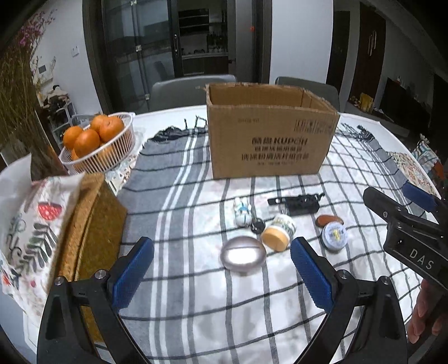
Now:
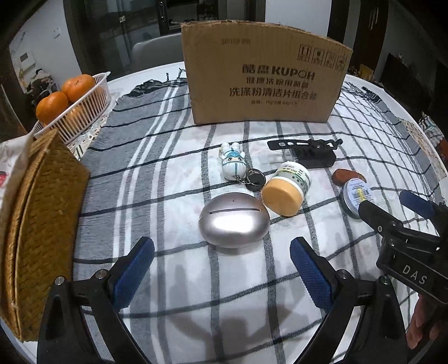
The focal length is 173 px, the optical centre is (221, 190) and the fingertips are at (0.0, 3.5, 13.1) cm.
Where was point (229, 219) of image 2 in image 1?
[240, 252]
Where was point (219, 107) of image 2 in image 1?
[233, 168]
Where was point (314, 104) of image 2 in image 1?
[306, 161]
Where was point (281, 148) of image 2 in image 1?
[277, 204]
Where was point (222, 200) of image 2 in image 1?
[235, 241]
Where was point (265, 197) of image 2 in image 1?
[263, 239]
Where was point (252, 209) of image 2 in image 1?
[255, 246]
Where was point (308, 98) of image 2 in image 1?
[301, 158]
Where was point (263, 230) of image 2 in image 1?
[262, 260]
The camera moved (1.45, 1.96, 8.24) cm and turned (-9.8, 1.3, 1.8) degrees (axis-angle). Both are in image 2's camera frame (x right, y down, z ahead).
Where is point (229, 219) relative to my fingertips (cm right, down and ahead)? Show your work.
Match in image 1: (240, 252)
Lens distortion: small
Corrected for the turn = (240, 252) rotated by (9.8, -1.3, -1.8) degrees = (237, 220)
Shift in x = 237 - 229 = 8 px, too small to triangulate
Estimated depth: about 14.0 cm
Right of the camera = (x - centre x) * depth / focal length = (229 - 221) * 14.0 / 173 = 0.6 cm
Down from the camera = (y - centre y) * depth / focal length = (219 - 190) * 14.0 / 173 = 2.3 cm
From the fingertips = (right, down, depth) - fingertips = (0.6, 2.3, 14.0) - (0.0, 3.5, 13.1) = (0.6, -1.2, 0.9) cm
Between the fingers? maybe
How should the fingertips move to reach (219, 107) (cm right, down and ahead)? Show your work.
Match in image 1: (233, 168)
Lens distortion: too large to triangulate
Estimated depth: about 21.7 cm
Right of the camera: about -0.3 cm
Down from the camera: about -11.3 cm
From the fingertips = (right, down, depth) - fingertips = (-0.3, -11.3, 21.7) - (0.0, 3.5, 13.1) = (-0.3, -14.8, 8.6) cm
Between the fingers? no
